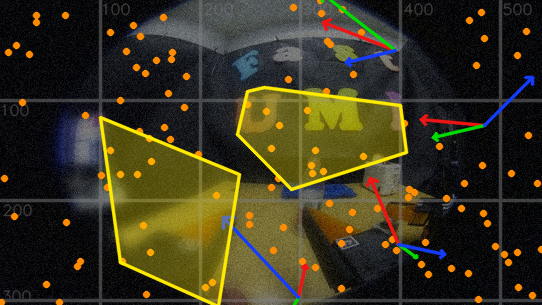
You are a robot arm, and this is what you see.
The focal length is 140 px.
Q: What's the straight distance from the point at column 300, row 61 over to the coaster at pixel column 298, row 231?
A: 1.030 m or so.
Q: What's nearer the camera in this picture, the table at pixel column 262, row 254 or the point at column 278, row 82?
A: The table at pixel column 262, row 254 is closer to the camera.
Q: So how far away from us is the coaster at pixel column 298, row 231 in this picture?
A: I'd say 0.277 m.
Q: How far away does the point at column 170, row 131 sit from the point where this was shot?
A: It's about 0.609 m away.
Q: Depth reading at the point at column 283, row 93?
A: The depth is 0.719 m.
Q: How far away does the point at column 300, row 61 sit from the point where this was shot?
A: About 0.691 m from the camera.
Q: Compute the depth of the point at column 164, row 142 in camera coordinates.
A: Somewhere near 0.570 m.
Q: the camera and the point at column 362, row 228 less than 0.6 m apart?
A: Yep
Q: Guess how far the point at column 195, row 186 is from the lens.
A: About 0.767 m from the camera.
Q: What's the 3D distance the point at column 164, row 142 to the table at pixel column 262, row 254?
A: Just about 0.738 m.
